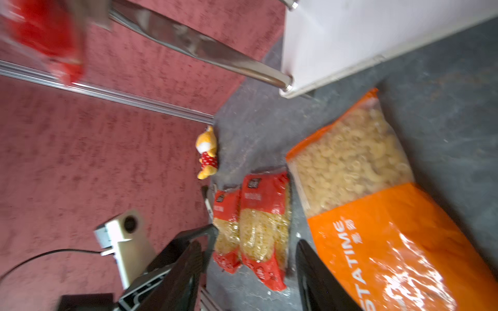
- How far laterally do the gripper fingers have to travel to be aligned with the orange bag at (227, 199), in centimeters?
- The lateral shift required before the jaws line up with the orange bag at (227, 199) is 5.1 centimeters left.
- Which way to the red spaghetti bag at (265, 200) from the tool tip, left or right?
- For alignment with the red spaghetti bag at (265, 200), the direction of travel is right.
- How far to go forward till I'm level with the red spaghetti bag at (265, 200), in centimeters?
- Only counting the approach direction, the red spaghetti bag at (265, 200) is forward of the fingertip plane by 23.2 centimeters.
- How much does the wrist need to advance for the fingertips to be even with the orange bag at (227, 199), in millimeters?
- The axial distance from the jaws to the orange bag at (227, 199) is 352 millimeters.
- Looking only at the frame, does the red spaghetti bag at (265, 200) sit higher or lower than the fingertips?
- In the frame, the red spaghetti bag at (265, 200) appears higher than the fingertips.
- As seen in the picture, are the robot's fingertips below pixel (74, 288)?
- No.
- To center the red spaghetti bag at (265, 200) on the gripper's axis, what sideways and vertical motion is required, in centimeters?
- The in-plane displacement from the gripper axis to the red spaghetti bag at (265, 200) amounts to 4.6 centimeters right and 17.2 centimeters down.
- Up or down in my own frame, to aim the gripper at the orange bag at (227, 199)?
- In the tool frame, the vertical direction toward the orange bag at (227, 199) is down.
